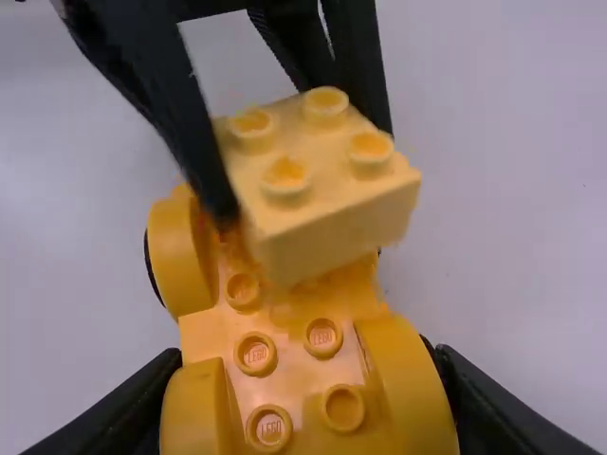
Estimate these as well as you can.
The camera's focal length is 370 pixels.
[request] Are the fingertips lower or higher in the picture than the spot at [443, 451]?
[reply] The fingertips are higher in the picture.
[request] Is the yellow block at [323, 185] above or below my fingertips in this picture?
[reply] In the picture, the yellow block at [323, 185] is above the fingertips.
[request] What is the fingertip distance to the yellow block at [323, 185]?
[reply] Something like 51 mm.
